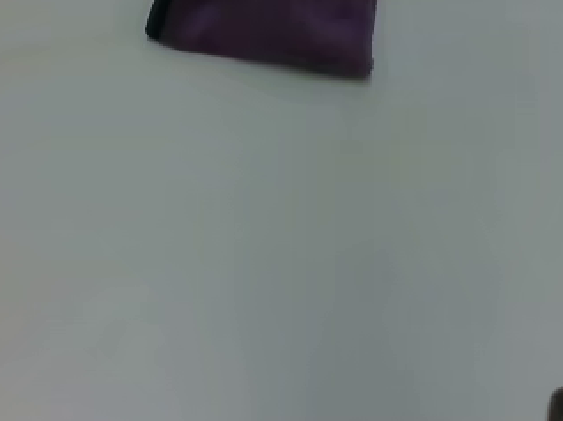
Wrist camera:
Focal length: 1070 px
<question>depth of the point at (303, 174)
Reply in plain English.</question>
<answer>From where the picture was taken, the point at (303, 174) is about 554 millimeters away.</answer>
<question>Which one's nearer, the point at (424, 416) or the point at (23, 39)? Reply in plain English.</question>
<answer>From the camera's viewpoint, the closer of the point at (424, 416) and the point at (23, 39) is the point at (424, 416).</answer>
<question>Camera-to-point at (146, 131) range? Reply in plain English.</question>
<answer>The point at (146, 131) sits 560 millimeters from the camera.</answer>
<question>how far away is the point at (512, 331) from the camera in this shot
Reply in plain English.</question>
<answer>Relative to the camera, the point at (512, 331) sits at a depth of 520 millimeters.</answer>
<question>Compute the depth of the point at (172, 358) in camera coordinates. Reply in plain English.</question>
<answer>The distance from the camera to the point at (172, 358) comes out to 502 millimeters.</answer>
<question>What is the distance between the point at (303, 174) and the point at (38, 115), measured point to point? Reply in plain English.</question>
<answer>Measured in 3D, the distance from the point at (303, 174) to the point at (38, 115) is 142 millimeters.</answer>
